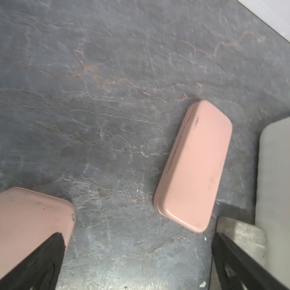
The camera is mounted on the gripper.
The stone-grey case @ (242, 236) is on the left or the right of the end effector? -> right
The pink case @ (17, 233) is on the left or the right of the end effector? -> left
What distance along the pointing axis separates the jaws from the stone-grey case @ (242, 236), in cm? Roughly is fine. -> 8 cm
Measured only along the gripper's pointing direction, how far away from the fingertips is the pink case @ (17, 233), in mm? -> 24 mm
